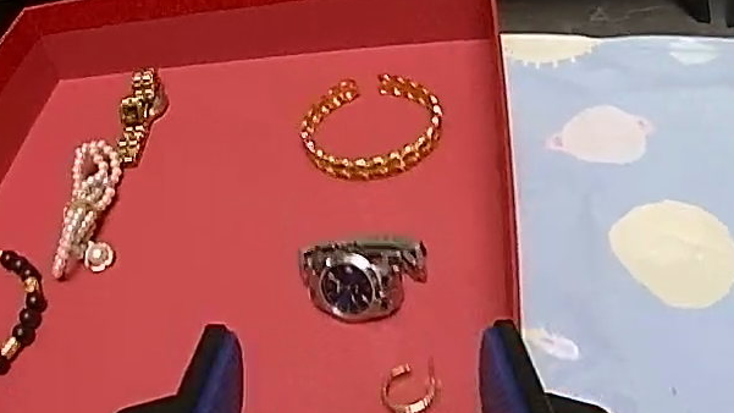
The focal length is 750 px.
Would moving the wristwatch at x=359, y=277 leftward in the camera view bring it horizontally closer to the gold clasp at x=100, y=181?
yes
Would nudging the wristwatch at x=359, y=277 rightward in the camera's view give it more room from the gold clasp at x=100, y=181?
yes
